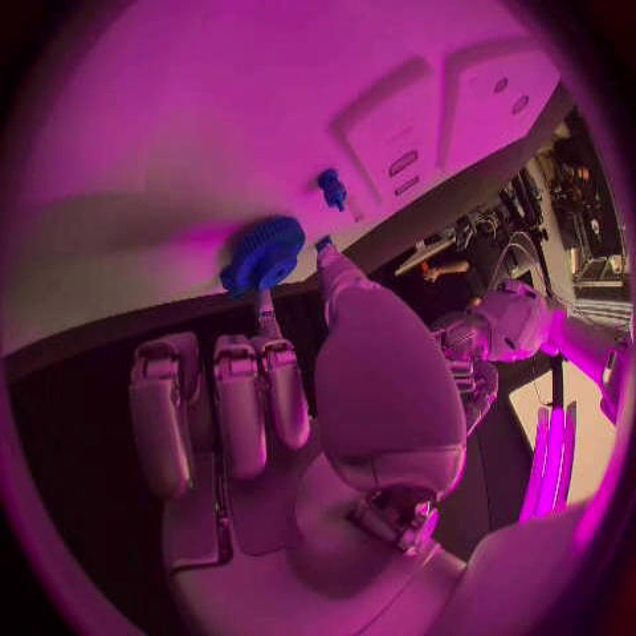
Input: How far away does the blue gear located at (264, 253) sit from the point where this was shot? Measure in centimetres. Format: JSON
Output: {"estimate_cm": 12}
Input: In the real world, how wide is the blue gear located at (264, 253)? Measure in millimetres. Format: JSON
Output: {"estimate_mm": 41}
